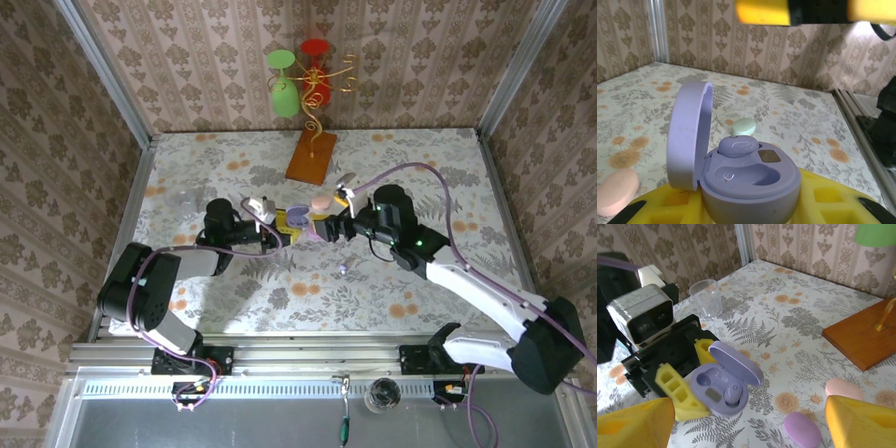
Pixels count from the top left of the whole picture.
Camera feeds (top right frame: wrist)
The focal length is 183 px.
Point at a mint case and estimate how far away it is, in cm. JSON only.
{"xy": [744, 126], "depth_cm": 38.2}
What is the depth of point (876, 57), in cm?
62.9
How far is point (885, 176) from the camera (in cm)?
34.1
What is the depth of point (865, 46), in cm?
61.9
